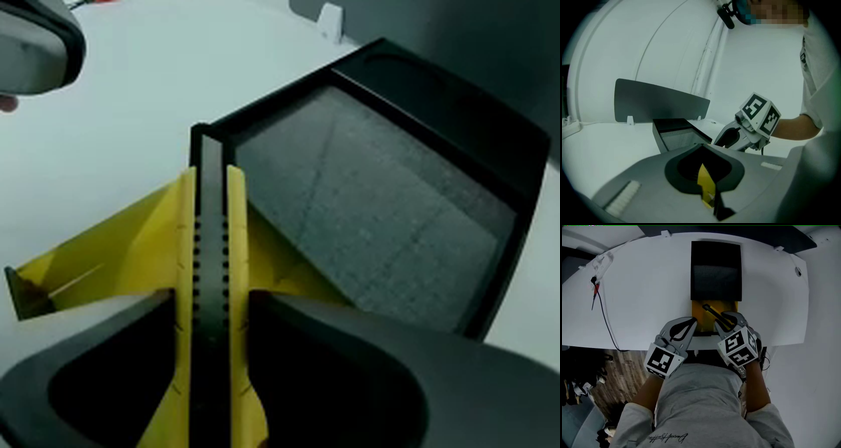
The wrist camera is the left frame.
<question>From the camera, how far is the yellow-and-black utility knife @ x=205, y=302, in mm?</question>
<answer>119 mm.</answer>
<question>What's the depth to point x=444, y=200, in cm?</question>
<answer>20.7 cm.</answer>
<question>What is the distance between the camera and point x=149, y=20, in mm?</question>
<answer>410 mm.</answer>
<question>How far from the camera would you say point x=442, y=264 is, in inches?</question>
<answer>7.2 in.</answer>
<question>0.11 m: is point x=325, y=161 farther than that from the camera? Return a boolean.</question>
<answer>True</answer>
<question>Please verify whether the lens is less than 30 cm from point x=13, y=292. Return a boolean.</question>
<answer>True</answer>
